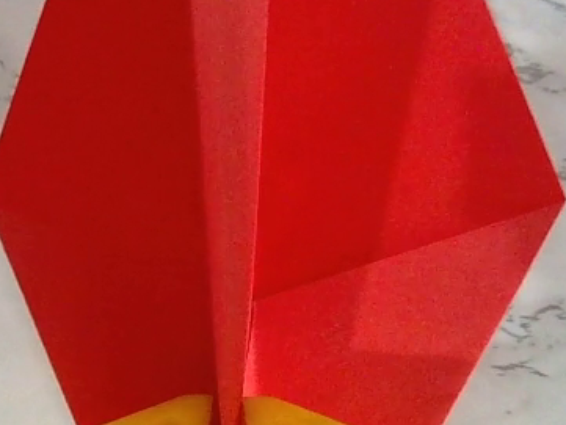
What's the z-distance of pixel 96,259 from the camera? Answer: 113mm
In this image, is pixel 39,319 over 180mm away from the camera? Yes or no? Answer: no
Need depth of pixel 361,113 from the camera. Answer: 112mm
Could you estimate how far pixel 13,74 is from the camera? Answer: 111mm
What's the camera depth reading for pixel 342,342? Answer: 116mm
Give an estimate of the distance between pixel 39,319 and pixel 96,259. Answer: 16mm
